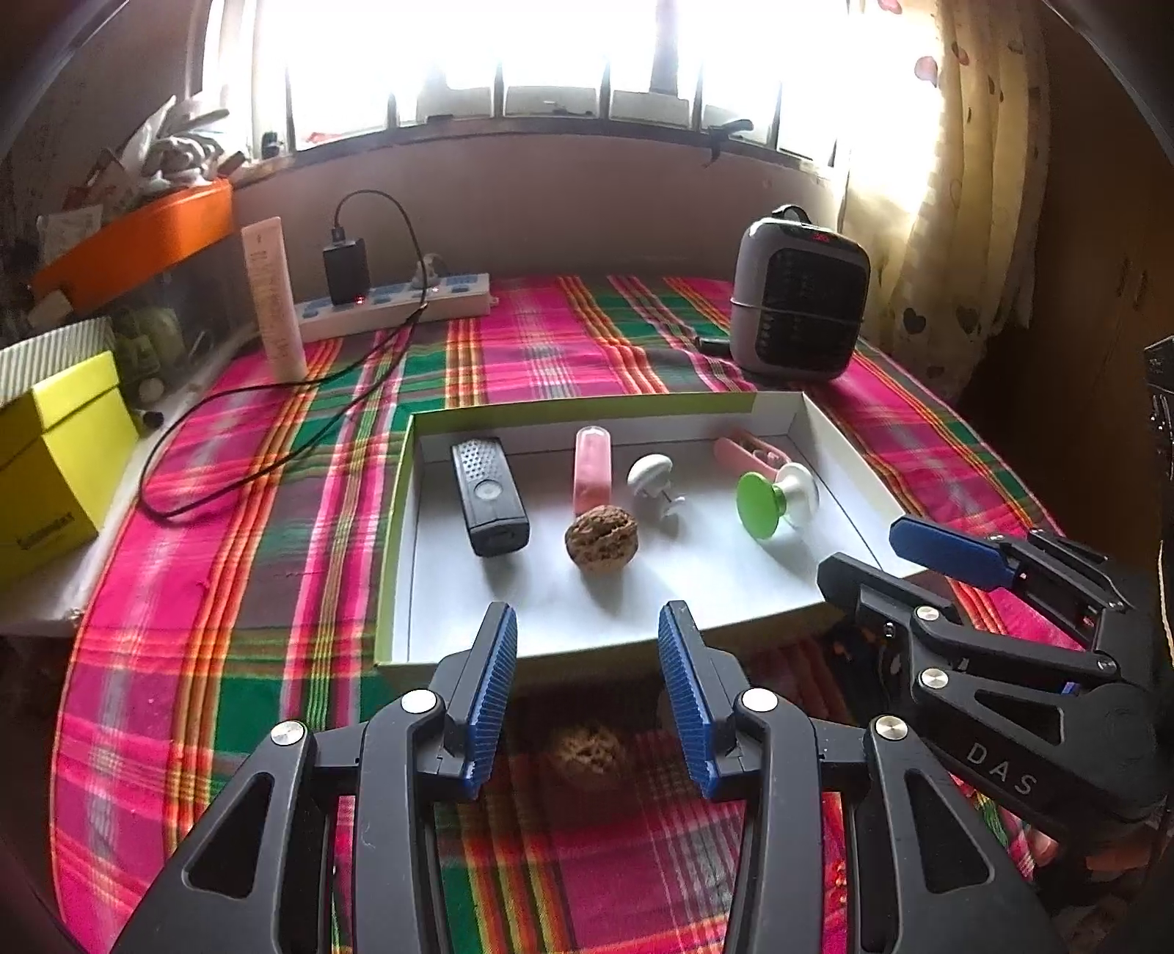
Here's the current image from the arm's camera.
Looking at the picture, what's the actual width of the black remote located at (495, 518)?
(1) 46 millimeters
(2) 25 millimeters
2
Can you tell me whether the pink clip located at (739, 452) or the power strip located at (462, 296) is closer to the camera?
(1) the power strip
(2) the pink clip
2
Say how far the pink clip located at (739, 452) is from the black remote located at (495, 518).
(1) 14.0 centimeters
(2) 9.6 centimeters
1
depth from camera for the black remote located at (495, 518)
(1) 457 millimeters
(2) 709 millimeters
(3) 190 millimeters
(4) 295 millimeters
3
